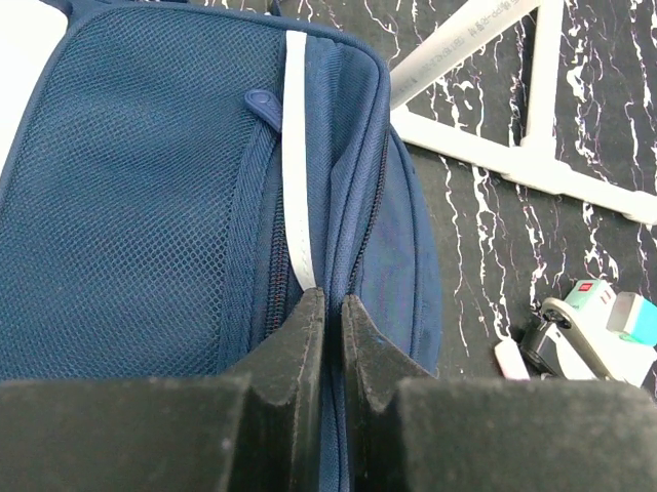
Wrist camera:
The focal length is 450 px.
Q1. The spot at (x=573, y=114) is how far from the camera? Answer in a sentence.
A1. The camera is separated from the spot at (x=573, y=114) by 49.8 cm.

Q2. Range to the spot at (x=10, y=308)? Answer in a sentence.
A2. From the viewpoint of this photo, the spot at (x=10, y=308) is 15.7 cm away.

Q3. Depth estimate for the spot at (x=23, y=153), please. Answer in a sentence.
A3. The estimated depth of the spot at (x=23, y=153) from the camera is 16.4 cm.

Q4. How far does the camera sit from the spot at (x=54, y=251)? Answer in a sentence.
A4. The scene depth at the spot at (x=54, y=251) is 16.0 cm.

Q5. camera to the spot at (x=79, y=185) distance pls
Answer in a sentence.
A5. Along the camera's viewing axis, the spot at (x=79, y=185) is 16.5 cm out.

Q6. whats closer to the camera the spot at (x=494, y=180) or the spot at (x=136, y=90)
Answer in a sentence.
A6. Between the spot at (x=136, y=90) and the spot at (x=494, y=180), the nearer to the camera turns out to be the spot at (x=136, y=90).

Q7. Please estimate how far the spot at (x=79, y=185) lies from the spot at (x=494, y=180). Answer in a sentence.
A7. Measured in 3D, the distance from the spot at (x=79, y=185) to the spot at (x=494, y=180) is 38.8 cm.

